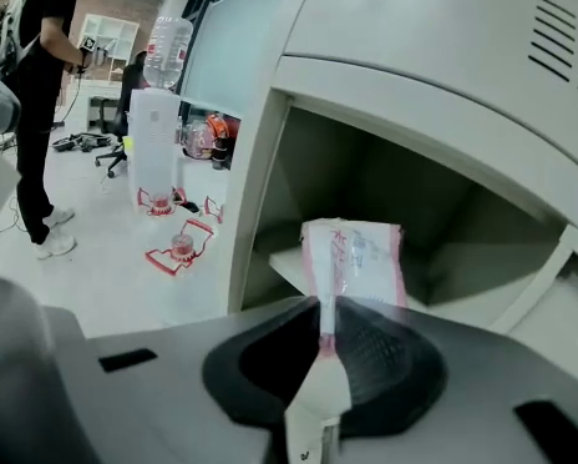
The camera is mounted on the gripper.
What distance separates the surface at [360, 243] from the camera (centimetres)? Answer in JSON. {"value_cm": 14.3}
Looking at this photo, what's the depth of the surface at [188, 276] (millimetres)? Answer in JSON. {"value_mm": 543}
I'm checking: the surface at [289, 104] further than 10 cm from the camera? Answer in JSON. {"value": true}
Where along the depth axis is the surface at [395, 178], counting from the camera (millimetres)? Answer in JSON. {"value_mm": 427}
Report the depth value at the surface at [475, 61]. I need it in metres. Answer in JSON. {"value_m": 0.043}
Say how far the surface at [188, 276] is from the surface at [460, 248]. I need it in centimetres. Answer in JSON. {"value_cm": 66.3}
